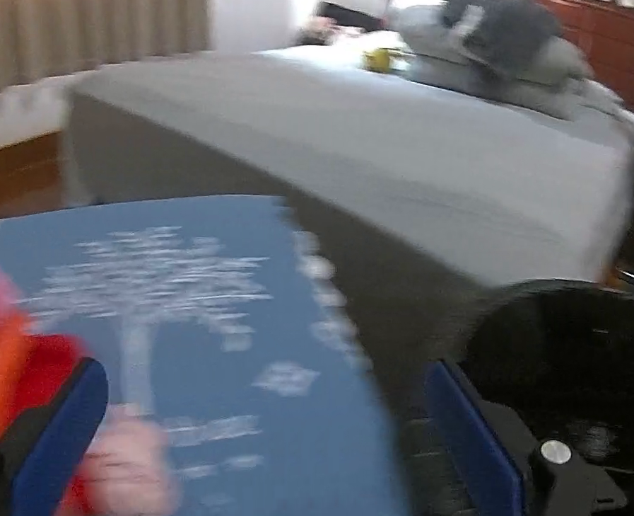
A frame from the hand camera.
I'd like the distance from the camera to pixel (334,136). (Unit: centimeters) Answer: 82.9 cm
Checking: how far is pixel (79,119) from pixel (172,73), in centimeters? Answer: 39.9 cm
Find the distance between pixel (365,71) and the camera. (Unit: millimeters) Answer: 1646 mm
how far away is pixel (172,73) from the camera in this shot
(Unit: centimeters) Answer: 132.4 cm
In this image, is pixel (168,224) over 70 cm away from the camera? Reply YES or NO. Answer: NO
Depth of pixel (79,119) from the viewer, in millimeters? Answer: 1360 mm
